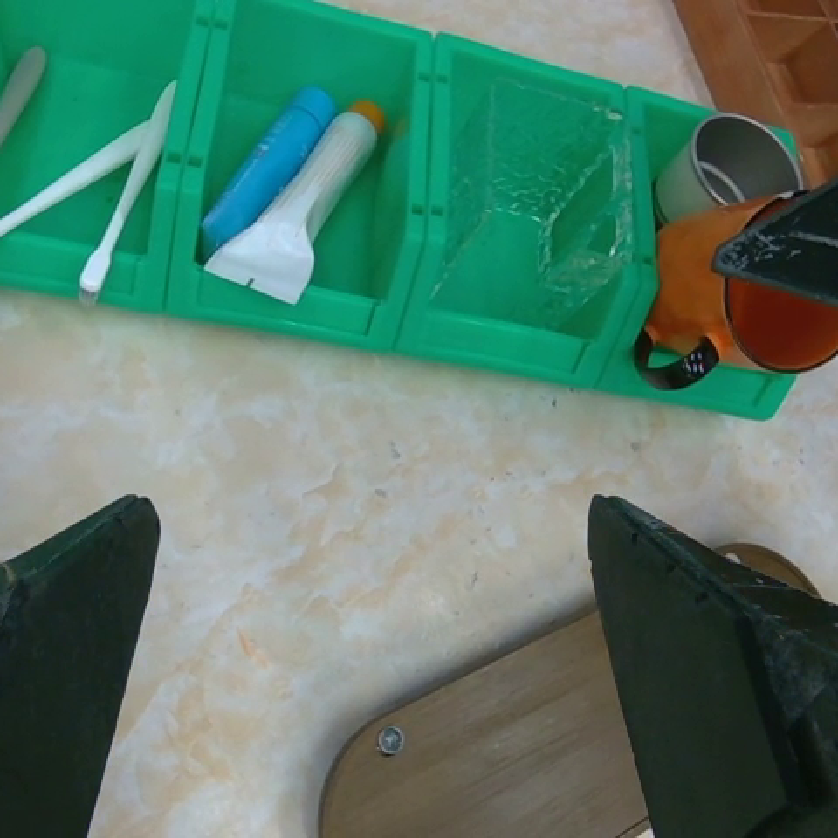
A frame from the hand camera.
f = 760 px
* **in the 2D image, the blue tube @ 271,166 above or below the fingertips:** above
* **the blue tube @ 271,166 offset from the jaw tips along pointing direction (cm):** 30
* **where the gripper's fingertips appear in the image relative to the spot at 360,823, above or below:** above
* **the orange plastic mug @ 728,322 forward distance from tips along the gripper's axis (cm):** 19
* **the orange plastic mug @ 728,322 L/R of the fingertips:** right
